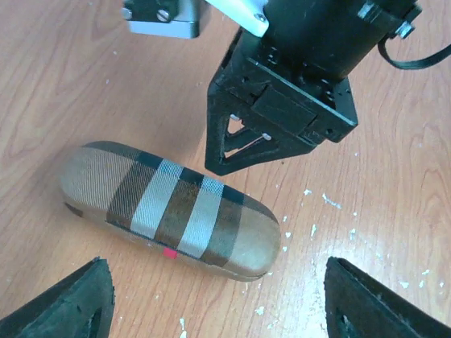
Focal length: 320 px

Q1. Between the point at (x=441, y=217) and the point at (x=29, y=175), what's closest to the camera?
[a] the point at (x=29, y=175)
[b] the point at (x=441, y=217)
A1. a

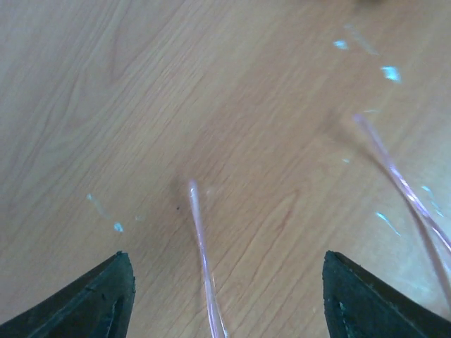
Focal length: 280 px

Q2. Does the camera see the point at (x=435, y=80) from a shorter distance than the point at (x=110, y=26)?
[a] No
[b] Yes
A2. b

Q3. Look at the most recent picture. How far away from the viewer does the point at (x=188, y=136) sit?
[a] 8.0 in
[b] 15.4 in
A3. a

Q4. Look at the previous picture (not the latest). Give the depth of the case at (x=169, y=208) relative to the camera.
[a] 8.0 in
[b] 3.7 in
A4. a

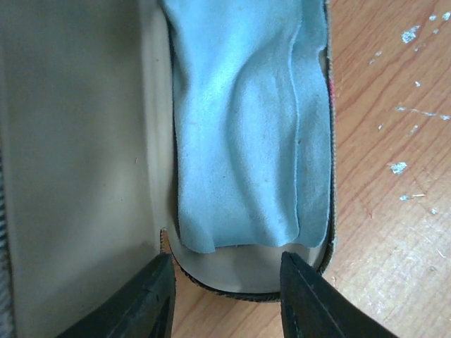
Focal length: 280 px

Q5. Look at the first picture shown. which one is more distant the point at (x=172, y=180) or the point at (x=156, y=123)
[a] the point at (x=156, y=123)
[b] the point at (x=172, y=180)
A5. a

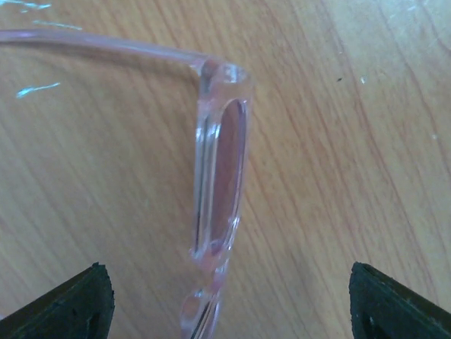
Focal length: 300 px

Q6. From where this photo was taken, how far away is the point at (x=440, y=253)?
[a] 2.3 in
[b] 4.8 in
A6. b

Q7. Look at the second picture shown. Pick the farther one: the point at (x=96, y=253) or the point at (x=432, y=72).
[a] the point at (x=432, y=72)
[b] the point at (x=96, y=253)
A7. b

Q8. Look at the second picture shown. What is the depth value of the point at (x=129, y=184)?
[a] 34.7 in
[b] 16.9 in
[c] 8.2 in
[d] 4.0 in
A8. c

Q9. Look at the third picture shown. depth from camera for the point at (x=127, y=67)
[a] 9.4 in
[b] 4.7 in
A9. b

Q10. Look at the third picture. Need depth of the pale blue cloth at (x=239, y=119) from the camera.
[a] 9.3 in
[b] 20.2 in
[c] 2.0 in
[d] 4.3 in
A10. d

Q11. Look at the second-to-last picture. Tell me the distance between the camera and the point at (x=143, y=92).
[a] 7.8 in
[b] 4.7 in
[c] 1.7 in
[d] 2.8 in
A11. b

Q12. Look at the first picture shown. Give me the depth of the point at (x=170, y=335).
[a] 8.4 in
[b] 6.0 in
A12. a

